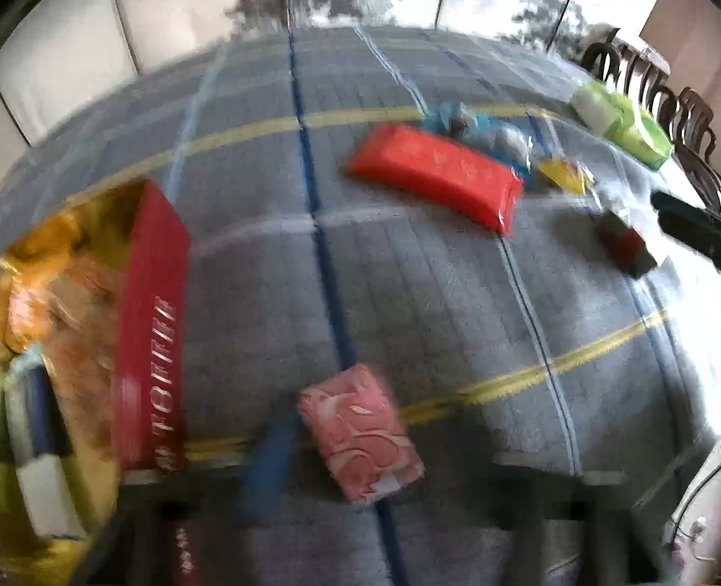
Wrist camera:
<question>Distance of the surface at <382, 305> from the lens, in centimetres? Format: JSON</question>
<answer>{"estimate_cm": 14.6}</answer>
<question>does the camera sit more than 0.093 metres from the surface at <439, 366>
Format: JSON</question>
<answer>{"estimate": true}</answer>
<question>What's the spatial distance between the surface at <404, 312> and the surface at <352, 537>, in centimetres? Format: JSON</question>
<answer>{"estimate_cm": 10.6}</answer>
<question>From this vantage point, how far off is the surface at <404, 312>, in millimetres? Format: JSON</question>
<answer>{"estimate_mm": 145}</answer>
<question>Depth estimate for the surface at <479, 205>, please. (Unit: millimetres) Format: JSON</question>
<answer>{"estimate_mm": 165}</answer>
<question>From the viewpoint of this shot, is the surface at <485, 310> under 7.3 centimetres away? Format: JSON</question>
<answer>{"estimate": false}</answer>
